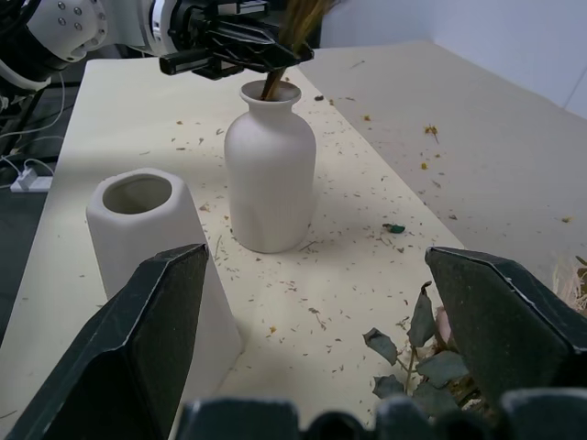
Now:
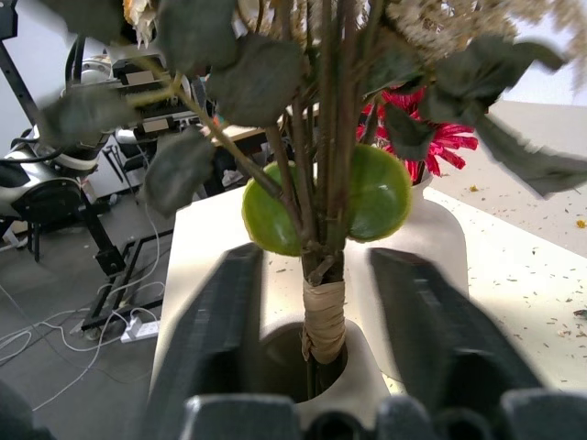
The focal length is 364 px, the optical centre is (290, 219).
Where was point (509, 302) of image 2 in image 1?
[347, 210]
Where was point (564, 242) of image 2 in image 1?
[406, 176]
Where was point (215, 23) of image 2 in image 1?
out of view
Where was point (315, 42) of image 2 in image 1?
out of view
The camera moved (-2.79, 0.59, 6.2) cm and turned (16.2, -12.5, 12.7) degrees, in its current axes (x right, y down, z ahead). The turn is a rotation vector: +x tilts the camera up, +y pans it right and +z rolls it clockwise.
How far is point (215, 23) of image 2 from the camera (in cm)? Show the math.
Same point in image 1: out of view, so can't triangulate
Depth by eye ~ 6.6 cm
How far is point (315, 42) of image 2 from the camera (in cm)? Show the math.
Same point in image 1: out of view, so can't triangulate
Depth by eye ~ 7.2 cm
